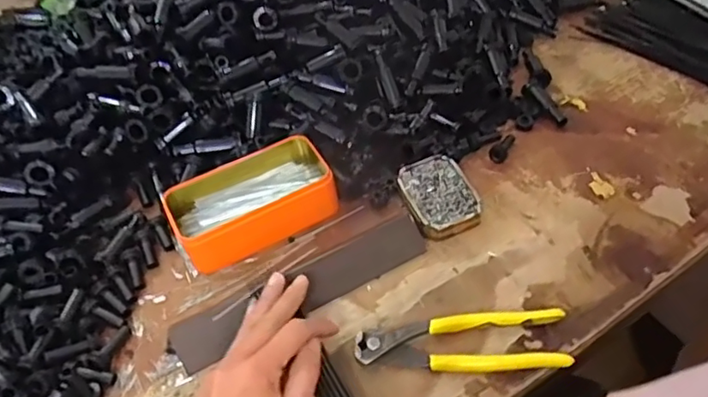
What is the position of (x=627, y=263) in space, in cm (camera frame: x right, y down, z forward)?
(24.0, 5.7, 48.0)

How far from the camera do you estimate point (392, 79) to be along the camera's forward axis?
61.1cm

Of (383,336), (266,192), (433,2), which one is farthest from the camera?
(433,2)

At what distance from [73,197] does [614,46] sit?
23.95 inches

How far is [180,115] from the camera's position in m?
0.610

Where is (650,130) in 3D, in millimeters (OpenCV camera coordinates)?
(311, -72, 571)

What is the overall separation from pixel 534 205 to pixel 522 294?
0.327ft

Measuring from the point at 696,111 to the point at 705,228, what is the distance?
0.158 metres

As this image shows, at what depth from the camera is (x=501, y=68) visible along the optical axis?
64.3cm

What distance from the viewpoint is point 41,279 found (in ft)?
1.745

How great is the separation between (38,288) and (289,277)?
0.214m

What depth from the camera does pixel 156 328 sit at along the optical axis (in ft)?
1.688

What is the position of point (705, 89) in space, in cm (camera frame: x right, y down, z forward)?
(38.9, -12.1, 59.3)

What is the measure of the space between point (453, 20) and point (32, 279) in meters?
0.493

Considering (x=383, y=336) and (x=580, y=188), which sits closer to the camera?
(x=383, y=336)

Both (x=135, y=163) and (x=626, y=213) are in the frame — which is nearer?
(x=626, y=213)

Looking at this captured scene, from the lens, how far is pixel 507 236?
0.517m

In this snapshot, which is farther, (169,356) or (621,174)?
(621,174)

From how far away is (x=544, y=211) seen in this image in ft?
1.735

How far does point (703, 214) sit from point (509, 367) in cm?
23.9

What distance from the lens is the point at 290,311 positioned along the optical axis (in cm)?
45.7

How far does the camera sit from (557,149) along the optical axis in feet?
1.902

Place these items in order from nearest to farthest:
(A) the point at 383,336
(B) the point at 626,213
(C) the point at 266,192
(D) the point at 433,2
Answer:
(A) the point at 383,336, (B) the point at 626,213, (C) the point at 266,192, (D) the point at 433,2
